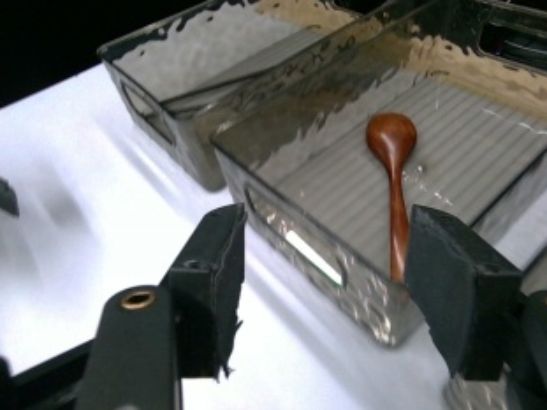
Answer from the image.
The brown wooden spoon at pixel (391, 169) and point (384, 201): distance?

2.7 cm

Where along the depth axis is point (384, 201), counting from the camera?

28.0 cm

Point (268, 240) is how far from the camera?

26.7 cm

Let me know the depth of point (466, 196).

27.1 cm

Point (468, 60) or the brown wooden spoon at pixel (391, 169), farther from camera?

point (468, 60)

